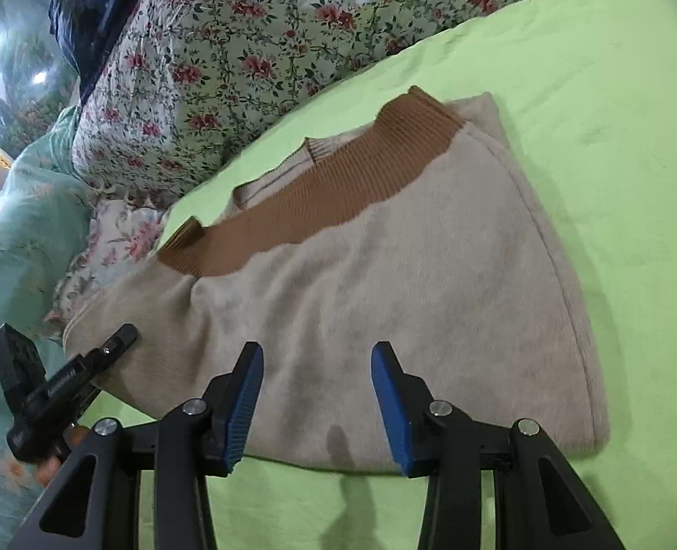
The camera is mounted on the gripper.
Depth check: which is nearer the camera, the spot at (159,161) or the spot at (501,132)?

the spot at (501,132)

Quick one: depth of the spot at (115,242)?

567 mm

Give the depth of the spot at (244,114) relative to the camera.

441 mm

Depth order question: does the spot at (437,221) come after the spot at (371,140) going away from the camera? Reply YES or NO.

NO

